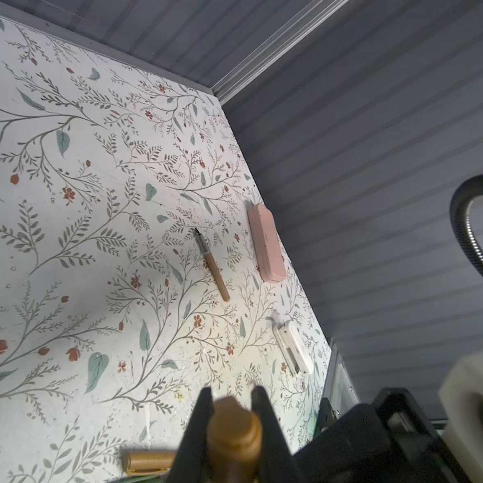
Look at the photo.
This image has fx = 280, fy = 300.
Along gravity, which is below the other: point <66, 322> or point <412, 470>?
point <66, 322>
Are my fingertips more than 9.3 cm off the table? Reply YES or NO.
YES
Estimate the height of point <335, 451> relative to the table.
about 21.2 cm
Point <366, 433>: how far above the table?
about 22.3 cm
